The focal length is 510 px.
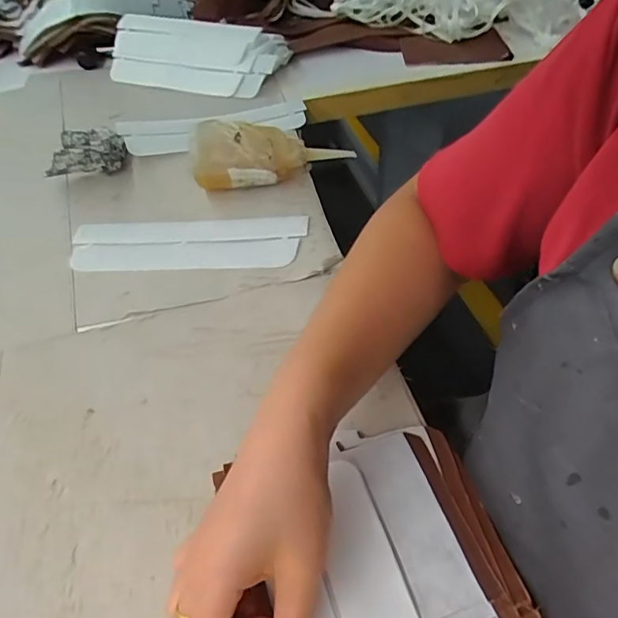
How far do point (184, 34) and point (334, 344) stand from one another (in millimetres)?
636

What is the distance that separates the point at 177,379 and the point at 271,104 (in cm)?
42.1

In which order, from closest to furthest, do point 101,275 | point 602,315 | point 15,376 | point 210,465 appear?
point 602,315 → point 210,465 → point 15,376 → point 101,275

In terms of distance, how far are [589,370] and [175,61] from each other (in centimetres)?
69.2

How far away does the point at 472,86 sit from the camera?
2.299 ft

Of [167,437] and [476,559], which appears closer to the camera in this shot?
[476,559]

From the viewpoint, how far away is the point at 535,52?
27.59 inches

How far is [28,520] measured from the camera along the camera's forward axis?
0.315 metres

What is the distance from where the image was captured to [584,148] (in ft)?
0.743

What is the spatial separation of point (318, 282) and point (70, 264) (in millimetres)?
239

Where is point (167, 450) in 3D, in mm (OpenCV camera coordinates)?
(-96, 96, 341)

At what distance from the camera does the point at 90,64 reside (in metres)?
0.785

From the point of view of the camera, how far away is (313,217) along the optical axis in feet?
1.634

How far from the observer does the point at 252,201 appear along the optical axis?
0.537 metres

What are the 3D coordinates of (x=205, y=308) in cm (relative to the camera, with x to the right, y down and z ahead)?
(-8.8, 0.0, 42.9)

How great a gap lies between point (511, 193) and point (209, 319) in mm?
255

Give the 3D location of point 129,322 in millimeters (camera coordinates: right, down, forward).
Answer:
(-151, 12, 425)

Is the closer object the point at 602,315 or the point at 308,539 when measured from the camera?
the point at 602,315

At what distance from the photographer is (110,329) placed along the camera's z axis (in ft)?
1.389

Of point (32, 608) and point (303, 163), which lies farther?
point (303, 163)

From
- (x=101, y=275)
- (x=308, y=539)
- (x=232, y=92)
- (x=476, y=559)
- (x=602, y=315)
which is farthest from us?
(x=232, y=92)

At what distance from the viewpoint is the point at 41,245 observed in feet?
1.601

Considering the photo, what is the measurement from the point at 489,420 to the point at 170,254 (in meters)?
0.332
